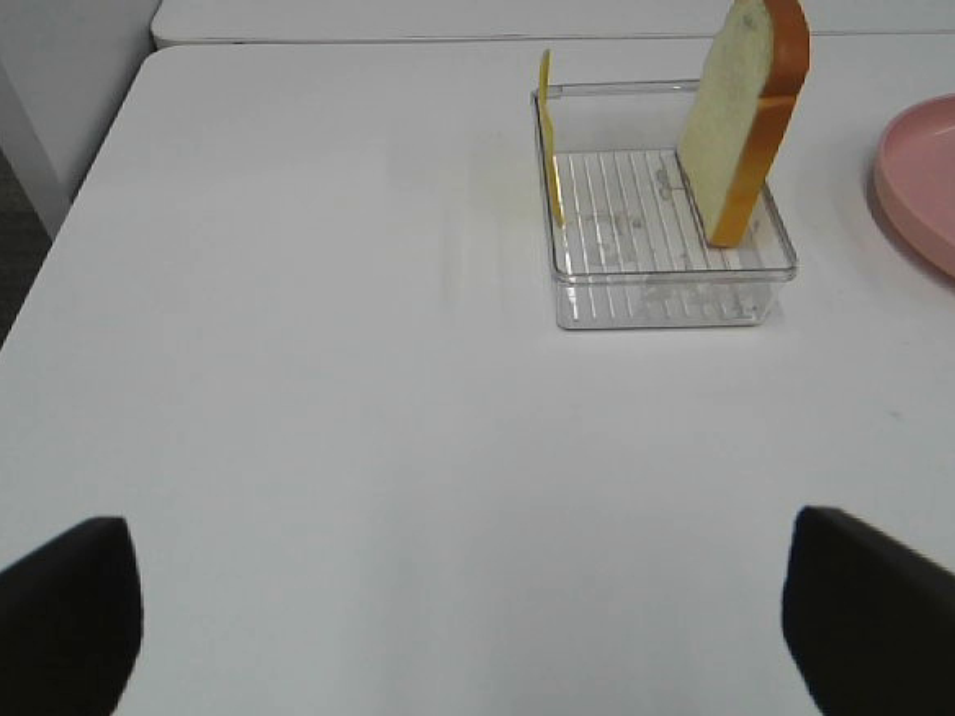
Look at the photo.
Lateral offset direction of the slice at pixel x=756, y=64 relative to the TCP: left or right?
The slice at pixel x=756, y=64? right.
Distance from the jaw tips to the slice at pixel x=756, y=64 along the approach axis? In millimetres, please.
Roughly 372 mm.
